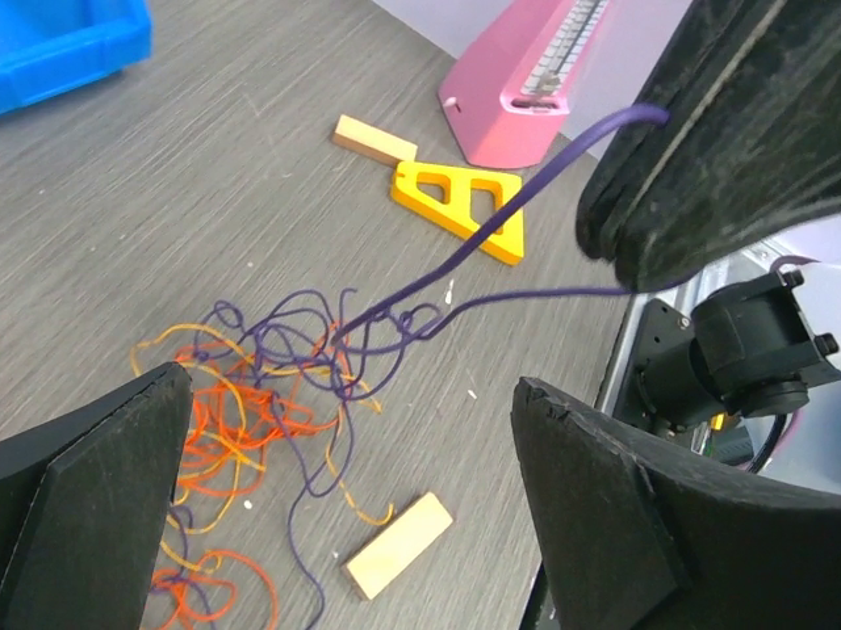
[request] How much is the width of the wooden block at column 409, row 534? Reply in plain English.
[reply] That'd be about 0.025 m.
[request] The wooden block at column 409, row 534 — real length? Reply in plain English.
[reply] I'd put the wooden block at column 409, row 534 at 0.075 m.
